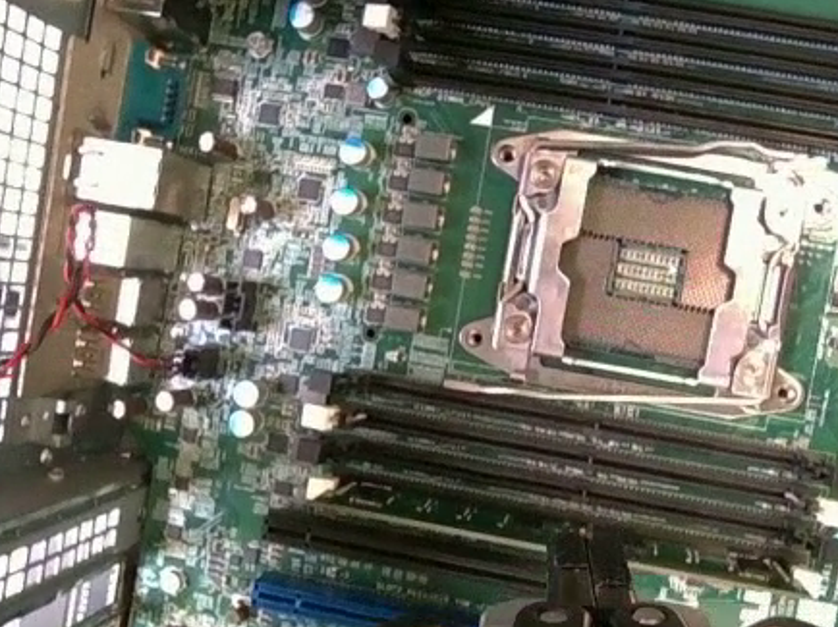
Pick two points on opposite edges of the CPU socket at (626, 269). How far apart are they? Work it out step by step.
True span ≈ 8.1 cm
Endpoints: (506, 260), (787, 283)
Span in pixels = √((787 − 506)² + (283 − 260)²) = 282 px
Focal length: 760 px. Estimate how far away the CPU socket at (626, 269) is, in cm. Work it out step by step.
Distance = focal length × true span ÷ span in pixels = 760 × 8.1 ÷ 282 = 21.8 cm
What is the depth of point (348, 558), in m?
0.229
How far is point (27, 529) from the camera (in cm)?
18.8
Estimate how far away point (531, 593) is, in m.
0.225
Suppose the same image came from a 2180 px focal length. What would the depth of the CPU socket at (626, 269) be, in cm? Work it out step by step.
Distance = focal length × true span ÷ span in pixels = 2180 × 8.1 ÷ 282 = 62.6 cm
